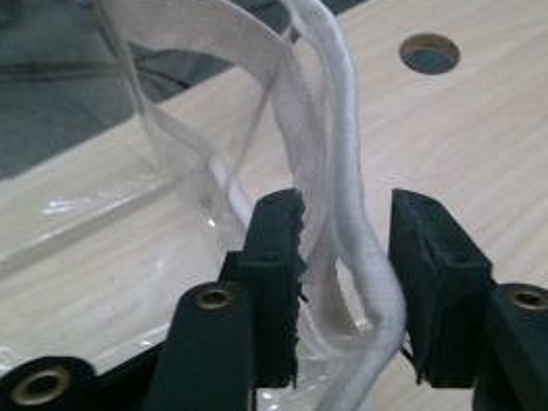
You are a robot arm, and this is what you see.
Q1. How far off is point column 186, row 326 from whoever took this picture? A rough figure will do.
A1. approx. 7 centimetres

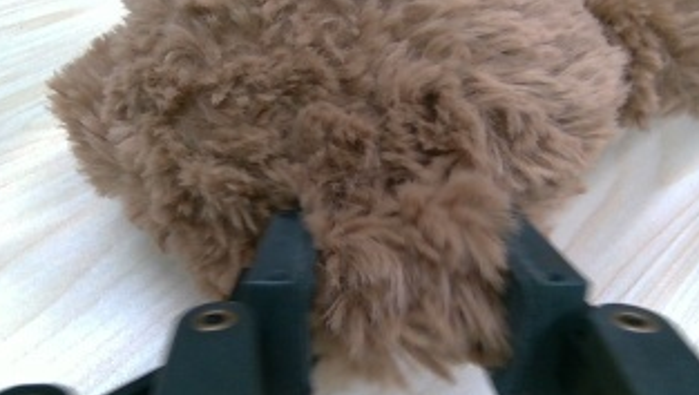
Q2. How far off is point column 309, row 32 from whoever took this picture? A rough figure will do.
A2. approx. 10 centimetres

